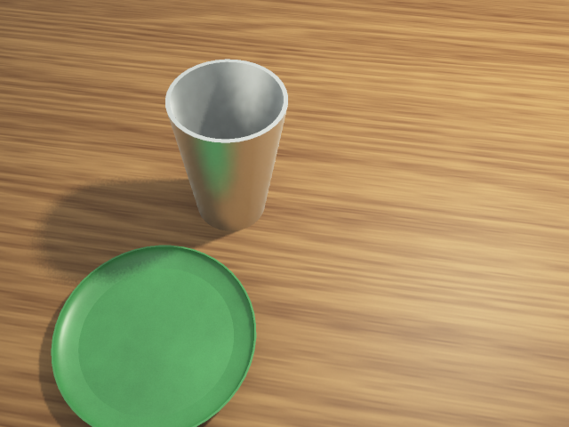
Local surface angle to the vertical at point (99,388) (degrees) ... 90
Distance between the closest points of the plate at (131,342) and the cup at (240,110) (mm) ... 29
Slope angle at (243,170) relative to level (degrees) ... 84
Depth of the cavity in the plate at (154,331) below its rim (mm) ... 9
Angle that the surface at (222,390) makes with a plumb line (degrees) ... 67
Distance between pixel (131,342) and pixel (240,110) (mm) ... 185
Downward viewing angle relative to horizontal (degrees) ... 54
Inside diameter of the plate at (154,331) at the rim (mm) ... 136
